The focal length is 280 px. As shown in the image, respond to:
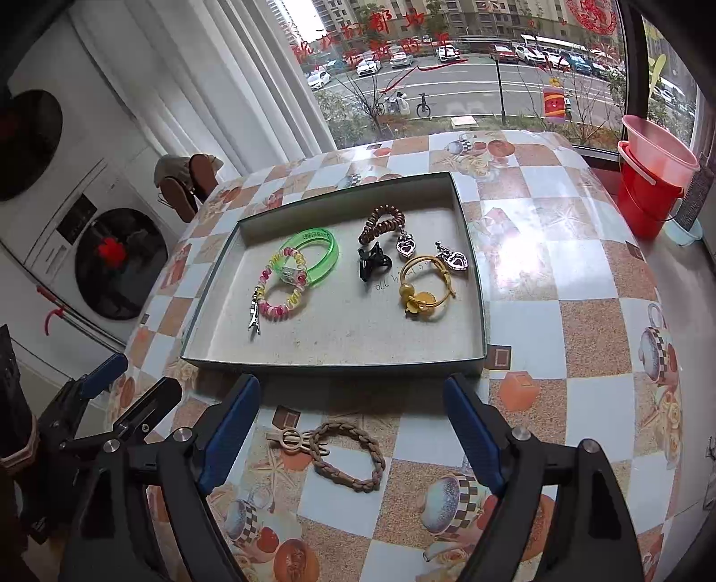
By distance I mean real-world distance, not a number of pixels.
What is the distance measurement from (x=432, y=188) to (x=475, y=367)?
0.661ft

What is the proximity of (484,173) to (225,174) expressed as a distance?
120.7cm

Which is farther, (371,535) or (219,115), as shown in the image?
(219,115)

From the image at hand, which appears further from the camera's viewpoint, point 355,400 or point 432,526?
point 355,400

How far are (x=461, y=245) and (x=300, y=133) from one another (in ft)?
2.92

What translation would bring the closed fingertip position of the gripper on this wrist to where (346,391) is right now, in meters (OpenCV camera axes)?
(-0.004, 0.031, 0.084)

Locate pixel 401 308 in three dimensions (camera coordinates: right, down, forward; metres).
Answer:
(0.043, 0.002, 0.229)

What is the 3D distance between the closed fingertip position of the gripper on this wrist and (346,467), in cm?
9.7

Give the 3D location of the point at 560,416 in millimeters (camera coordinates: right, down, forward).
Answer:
(146, 77, 139)

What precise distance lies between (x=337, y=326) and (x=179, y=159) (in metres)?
1.19

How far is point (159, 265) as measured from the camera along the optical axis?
3.427 feet

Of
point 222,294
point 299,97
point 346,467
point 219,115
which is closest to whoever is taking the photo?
point 346,467

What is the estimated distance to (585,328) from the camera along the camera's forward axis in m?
0.16

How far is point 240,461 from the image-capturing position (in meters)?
0.21

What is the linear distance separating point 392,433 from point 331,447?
49 millimetres

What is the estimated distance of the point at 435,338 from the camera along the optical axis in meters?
0.21

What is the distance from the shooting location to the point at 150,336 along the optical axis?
35.2 centimetres

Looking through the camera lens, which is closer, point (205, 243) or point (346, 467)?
point (346, 467)

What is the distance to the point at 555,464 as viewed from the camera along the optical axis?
0.06 m

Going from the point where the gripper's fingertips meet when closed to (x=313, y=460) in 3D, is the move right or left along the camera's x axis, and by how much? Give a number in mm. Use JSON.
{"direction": "left", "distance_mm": 30}

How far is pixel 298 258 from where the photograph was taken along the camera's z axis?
266mm

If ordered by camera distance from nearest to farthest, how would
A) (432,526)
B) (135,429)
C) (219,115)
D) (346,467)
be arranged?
(135,429) < (432,526) < (346,467) < (219,115)

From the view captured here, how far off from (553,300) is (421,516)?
7.62 inches

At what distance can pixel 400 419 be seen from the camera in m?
0.19

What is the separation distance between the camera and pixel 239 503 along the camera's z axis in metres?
0.18

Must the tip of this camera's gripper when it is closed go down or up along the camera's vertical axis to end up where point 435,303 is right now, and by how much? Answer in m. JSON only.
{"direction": "up", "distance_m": 0.039}

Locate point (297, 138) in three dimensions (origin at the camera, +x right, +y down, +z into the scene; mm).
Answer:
(-197, -628, 884)
